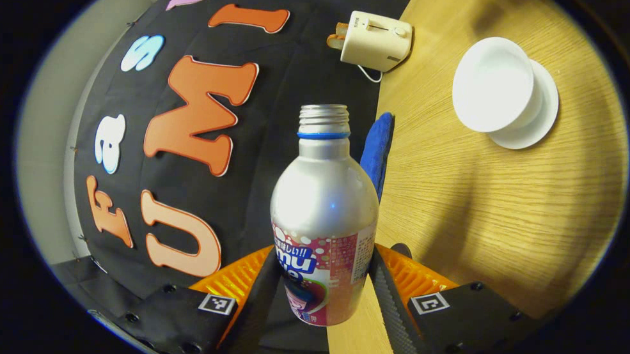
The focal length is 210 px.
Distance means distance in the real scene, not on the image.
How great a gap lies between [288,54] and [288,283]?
2.168 feet

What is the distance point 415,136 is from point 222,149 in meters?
0.464

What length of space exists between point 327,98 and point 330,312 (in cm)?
57.1

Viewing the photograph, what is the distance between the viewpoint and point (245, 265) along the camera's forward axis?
0.361 ft

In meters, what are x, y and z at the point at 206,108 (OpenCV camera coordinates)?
(-0.316, -0.218, 0.504)

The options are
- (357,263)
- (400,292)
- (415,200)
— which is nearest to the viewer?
(400,292)

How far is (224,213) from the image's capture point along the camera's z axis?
0.508 meters

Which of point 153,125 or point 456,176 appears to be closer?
point 456,176

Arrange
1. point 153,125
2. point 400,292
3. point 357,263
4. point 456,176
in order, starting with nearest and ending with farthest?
point 400,292
point 357,263
point 456,176
point 153,125

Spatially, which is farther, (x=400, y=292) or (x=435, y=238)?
(x=435, y=238)

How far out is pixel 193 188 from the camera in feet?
1.635

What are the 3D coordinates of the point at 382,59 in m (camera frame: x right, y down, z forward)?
(0.165, -0.325, 0.405)

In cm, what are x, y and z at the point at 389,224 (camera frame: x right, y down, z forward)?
(13.5, 10.1, 35.1)

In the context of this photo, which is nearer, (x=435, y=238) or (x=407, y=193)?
(x=435, y=238)

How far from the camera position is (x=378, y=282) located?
10.4cm

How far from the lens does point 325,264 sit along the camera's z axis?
99 millimetres

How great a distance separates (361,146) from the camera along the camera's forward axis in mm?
556

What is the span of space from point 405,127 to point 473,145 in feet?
0.704

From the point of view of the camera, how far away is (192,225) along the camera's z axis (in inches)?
19.44

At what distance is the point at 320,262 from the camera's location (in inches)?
3.88

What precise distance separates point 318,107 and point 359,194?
0.171 feet

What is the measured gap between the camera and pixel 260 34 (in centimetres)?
50.8

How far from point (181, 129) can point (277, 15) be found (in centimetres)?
52.3
